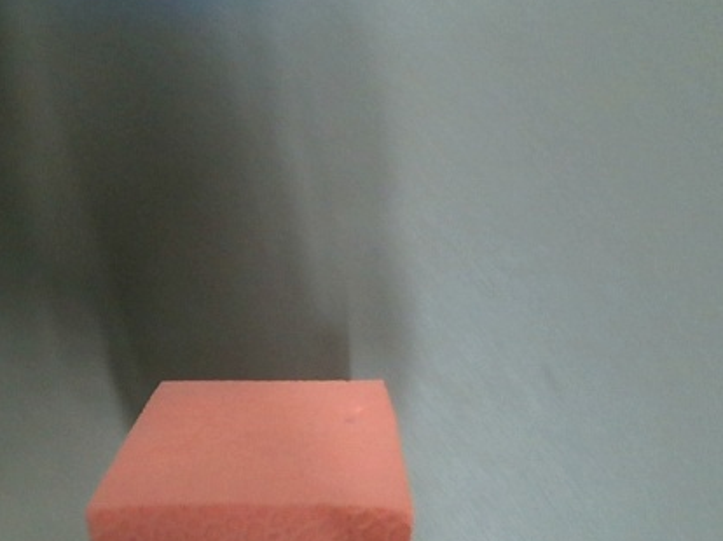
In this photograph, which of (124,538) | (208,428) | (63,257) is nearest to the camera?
(124,538)

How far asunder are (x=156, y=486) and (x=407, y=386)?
4.10 inches

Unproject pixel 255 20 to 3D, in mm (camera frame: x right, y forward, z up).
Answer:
(-31, 196, 72)

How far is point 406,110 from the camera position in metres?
0.201

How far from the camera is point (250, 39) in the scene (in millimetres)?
197

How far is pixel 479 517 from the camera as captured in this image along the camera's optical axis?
21.5 cm

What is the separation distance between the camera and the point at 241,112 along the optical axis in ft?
0.652

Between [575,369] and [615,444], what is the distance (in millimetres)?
28

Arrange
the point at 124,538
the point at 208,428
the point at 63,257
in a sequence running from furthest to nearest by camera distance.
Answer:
the point at 63,257 > the point at 208,428 > the point at 124,538

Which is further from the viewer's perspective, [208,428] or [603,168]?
[603,168]

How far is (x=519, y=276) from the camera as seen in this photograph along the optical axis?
20.8 cm

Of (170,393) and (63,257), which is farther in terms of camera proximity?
(63,257)

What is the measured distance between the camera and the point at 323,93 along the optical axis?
0.199 m

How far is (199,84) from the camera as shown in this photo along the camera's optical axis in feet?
0.647

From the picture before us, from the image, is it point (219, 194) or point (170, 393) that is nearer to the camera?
point (170, 393)

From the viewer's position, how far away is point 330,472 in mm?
127

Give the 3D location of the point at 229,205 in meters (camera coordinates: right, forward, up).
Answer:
(-0.040, 0.201, 0.019)

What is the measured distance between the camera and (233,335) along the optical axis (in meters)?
0.206

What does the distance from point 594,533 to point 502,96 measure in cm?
14.0

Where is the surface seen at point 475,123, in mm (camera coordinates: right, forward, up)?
(33, 202, 42)

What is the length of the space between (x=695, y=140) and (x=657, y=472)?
0.102 metres

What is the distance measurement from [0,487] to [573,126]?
21.2cm

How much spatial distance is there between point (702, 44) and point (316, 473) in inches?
6.50
